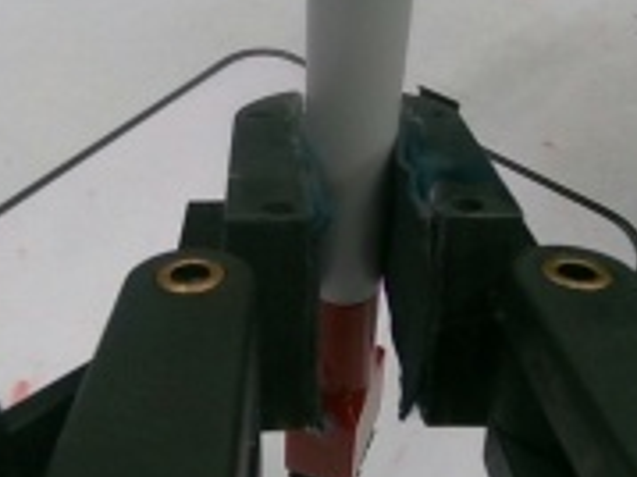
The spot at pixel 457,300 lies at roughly 0.068 meters from the camera.
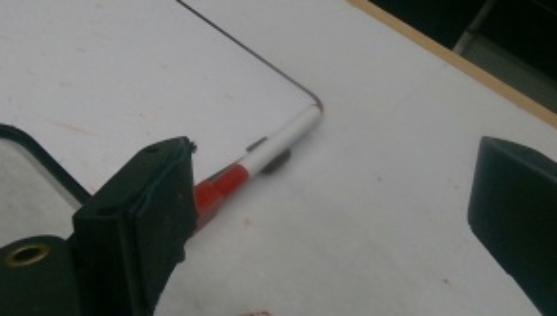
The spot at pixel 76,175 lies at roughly 0.177 meters from the camera.
